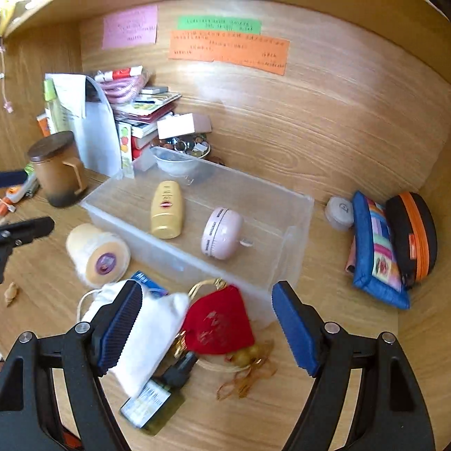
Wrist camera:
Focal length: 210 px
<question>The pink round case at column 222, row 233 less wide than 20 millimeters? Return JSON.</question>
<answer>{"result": false}</answer>
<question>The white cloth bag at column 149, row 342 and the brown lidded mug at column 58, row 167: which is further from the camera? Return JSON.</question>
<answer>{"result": "brown lidded mug"}</answer>
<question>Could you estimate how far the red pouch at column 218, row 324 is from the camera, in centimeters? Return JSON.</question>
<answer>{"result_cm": 17.9}</answer>
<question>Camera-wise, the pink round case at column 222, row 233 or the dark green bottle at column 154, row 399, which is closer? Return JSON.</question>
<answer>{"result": "dark green bottle"}</answer>
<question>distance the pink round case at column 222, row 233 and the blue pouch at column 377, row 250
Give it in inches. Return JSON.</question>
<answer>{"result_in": 8.7}</answer>
